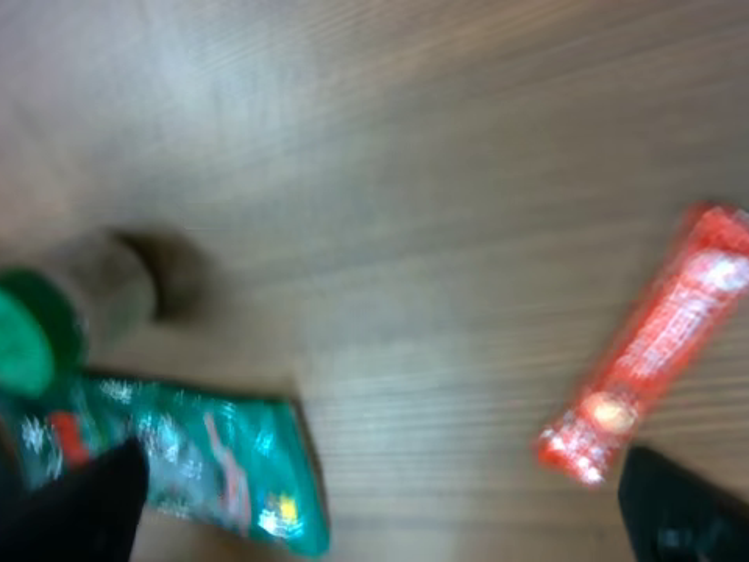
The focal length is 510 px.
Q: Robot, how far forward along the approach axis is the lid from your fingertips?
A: About 15.7 cm
